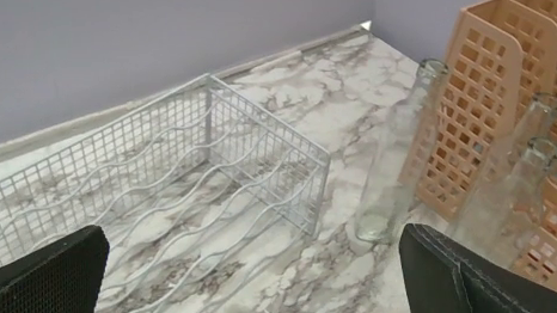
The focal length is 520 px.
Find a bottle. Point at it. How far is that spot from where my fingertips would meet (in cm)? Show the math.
Where the fingertips would meet: at (251, 236), depth ≈ 14.9 cm
Bottle: at (393, 176), depth ≈ 59.7 cm
Ahead = object depth - fingertip depth = 59.7 - 14.9 = 44.8 cm
Right of the fingertips ≈ 14.1 cm
Down from the fingertips ≈ -1.3 cm
Total distance = √(ahead² + right² + down²) = √(44.8² + 14.1² + (-1.3)²) = 47.0 cm
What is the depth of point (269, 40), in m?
0.96
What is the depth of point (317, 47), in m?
1.01
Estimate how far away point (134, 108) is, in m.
0.83
